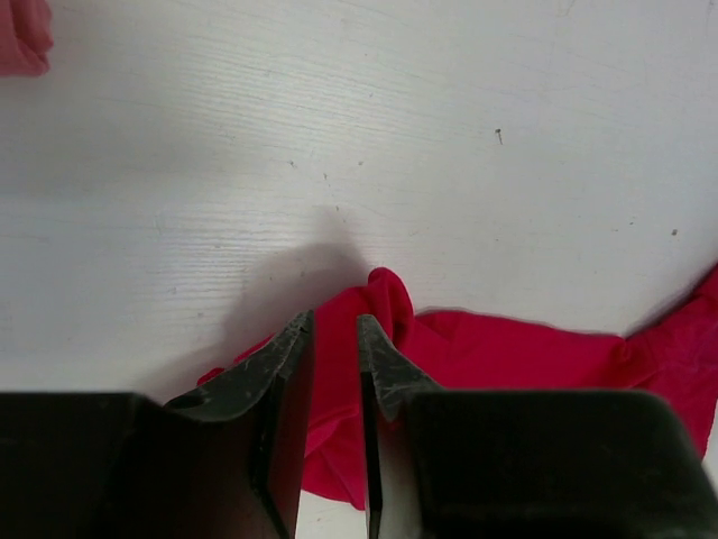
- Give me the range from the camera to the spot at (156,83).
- Roughly 18.5 cm from the viewpoint.
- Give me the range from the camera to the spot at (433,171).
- Roughly 25.1 cm from the viewpoint.
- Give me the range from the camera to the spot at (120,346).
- Roughly 22.1 cm from the viewpoint.
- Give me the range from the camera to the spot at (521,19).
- Roughly 23.7 cm from the viewpoint.
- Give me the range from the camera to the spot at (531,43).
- Roughly 24.4 cm from the viewpoint.
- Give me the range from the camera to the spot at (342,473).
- Roughly 27.1 cm from the viewpoint.
